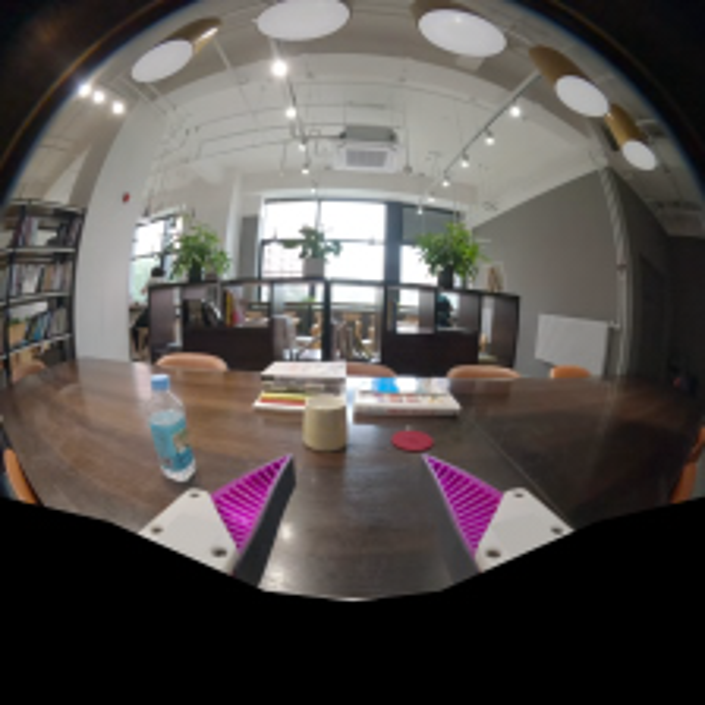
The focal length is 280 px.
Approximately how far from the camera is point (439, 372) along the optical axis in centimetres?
192.1

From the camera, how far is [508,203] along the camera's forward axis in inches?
164.44

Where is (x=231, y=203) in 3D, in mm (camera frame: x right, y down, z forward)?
(-2733, -3324, 5060)

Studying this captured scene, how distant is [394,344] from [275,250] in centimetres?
527.5

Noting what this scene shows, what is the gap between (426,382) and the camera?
0.87 metres

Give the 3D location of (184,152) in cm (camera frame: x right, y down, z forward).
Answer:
(-323.0, -379.2, 333.8)

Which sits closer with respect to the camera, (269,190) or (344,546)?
(344,546)

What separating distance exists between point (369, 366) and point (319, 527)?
2.819ft

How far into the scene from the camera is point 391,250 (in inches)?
242.24

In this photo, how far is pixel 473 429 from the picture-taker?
593mm

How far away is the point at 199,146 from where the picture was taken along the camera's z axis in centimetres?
329.4

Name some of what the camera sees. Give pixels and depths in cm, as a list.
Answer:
- bottle [168, 426]: 32.4 cm
- cup [325, 420]: 48.9 cm
- table [347, 479]: 41.0 cm

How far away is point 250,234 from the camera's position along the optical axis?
5852 millimetres

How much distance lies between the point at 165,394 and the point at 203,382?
1.943 ft

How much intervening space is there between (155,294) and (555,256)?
193.01 inches

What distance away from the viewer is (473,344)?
190.1 centimetres

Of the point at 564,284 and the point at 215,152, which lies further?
the point at 215,152

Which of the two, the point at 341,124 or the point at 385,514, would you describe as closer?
the point at 385,514
